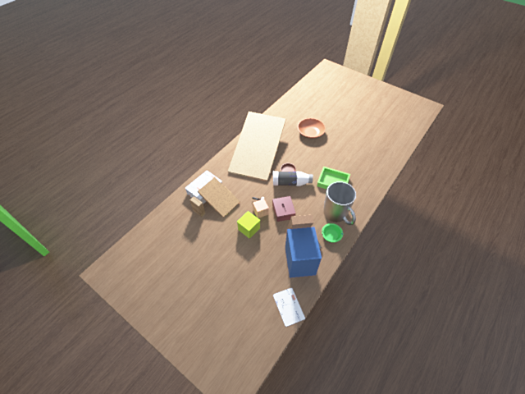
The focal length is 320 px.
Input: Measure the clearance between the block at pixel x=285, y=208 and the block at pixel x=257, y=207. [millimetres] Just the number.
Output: 19
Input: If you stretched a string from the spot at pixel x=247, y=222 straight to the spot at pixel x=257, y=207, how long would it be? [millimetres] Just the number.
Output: 68
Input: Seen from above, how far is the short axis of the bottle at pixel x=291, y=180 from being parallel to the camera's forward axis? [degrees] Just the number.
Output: 1
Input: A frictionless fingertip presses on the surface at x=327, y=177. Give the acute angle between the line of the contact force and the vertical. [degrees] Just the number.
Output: 1
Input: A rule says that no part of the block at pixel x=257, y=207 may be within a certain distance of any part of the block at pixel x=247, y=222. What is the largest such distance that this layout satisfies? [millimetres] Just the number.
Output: 20
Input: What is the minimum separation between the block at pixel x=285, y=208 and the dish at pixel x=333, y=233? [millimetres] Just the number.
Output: 88
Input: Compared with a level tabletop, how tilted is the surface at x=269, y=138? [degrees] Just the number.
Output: 14
